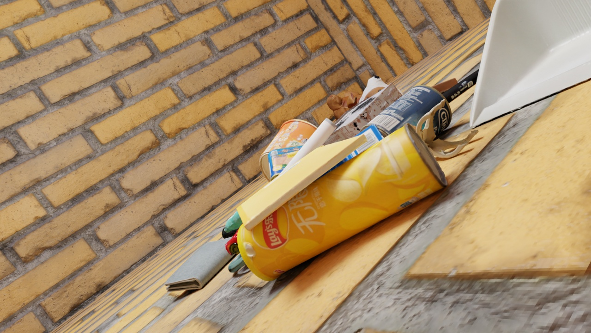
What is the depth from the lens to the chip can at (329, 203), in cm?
43.2
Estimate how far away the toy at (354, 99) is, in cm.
106.1
